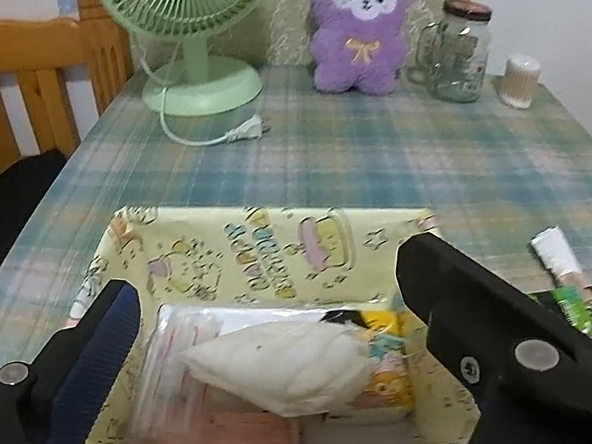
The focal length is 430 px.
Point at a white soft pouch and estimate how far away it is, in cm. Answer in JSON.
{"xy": [284, 370], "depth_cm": 19.7}
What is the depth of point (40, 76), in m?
0.677
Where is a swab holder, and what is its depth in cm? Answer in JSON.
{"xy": [521, 80], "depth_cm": 57.4}
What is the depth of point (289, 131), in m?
0.526
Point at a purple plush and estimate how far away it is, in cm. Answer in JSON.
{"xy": [358, 22], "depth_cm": 56.1}
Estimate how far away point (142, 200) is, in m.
0.417
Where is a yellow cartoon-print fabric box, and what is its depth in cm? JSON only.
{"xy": [256, 240], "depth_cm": 26.2}
